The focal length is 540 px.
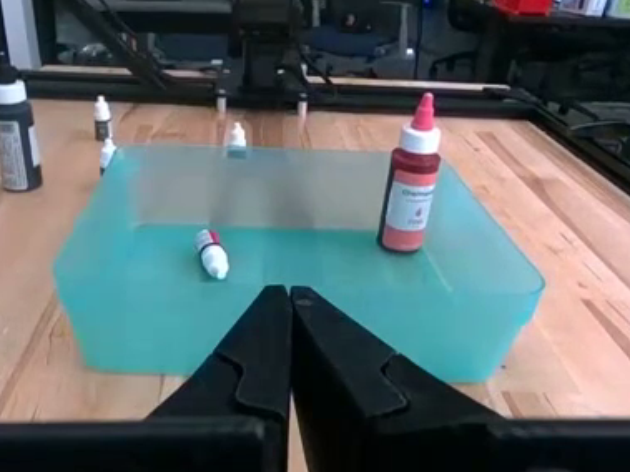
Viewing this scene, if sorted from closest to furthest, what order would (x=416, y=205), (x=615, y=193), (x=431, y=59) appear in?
(x=416, y=205), (x=615, y=193), (x=431, y=59)

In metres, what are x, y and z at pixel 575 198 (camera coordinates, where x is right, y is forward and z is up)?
(0.248, 0.557, 0.037)

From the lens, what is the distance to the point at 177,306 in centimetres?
26.2

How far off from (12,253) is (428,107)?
12.55 inches

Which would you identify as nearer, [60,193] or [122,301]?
[122,301]

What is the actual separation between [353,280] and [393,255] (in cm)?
5.0

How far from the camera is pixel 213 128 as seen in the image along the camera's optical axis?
2.119 feet

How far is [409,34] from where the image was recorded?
344.4cm

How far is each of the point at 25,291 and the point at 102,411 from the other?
4.85 inches

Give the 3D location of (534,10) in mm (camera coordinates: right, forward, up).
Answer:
(895, 2328, 934)

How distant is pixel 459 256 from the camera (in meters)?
0.384

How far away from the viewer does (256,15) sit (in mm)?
638

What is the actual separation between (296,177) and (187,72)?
1.522 feet

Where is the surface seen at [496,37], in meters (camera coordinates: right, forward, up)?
(0.828, 2.597, 0.925)

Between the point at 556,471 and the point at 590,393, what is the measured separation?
32.5 cm

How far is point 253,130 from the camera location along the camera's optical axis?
649mm

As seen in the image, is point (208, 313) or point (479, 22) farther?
point (479, 22)

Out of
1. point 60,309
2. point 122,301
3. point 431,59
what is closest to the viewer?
point 122,301

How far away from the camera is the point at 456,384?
0.317 metres

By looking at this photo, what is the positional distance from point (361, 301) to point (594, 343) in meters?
0.180

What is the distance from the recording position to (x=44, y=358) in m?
0.292

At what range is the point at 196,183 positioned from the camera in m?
0.413

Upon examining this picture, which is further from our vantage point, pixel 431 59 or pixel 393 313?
pixel 431 59
